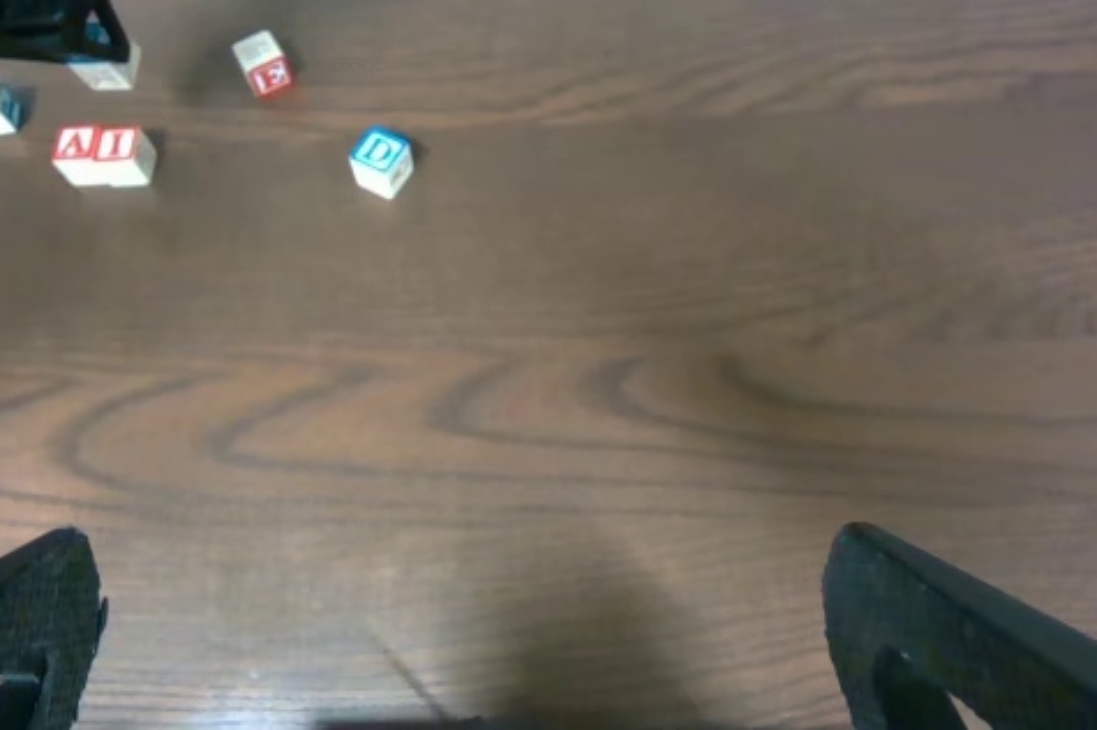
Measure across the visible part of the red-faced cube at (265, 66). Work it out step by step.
Actual size ≈ 4.2 cm
Endpoints: (250, 36), (277, 90)
Apparent size = √((277 - 250)² + (90 - 36)²) = 60 px
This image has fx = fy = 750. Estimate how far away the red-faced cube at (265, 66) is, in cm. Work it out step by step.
Distance = focal length · actual size / apparent size = 750 · 4.2 / 60 = 52.5 cm
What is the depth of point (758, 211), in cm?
48.6
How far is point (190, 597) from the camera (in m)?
0.41
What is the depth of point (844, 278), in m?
0.46
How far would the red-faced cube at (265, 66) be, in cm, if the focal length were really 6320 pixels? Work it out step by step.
Distance = focal length · actual size / apparent size = 6320 · 4.2 / 60 = 442.4 cm
